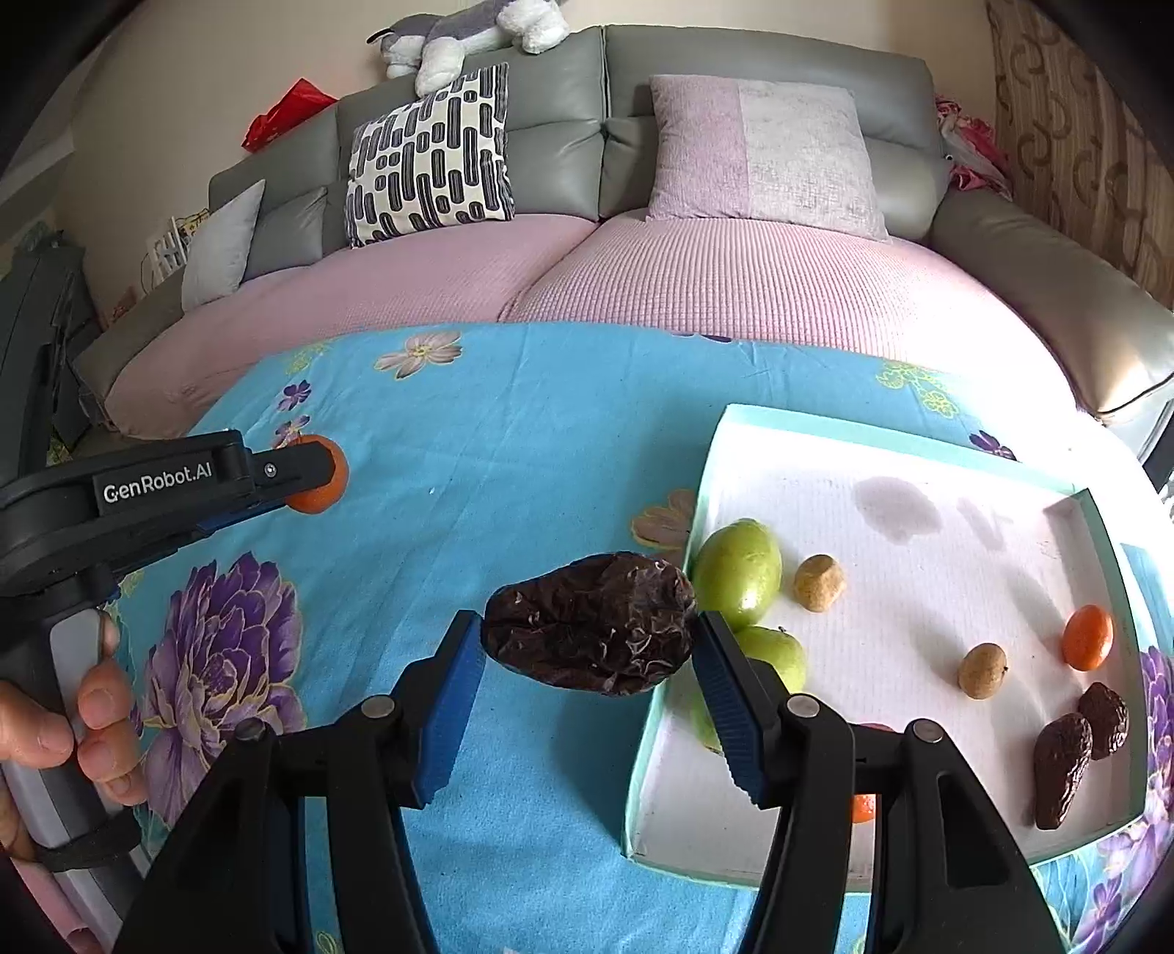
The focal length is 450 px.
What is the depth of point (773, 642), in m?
0.143
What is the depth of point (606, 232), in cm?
61.1
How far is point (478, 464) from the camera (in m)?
0.273
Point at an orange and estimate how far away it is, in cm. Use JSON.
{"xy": [307, 501], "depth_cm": 16.3}
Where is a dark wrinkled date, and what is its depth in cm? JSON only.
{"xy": [601, 624], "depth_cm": 10.0}
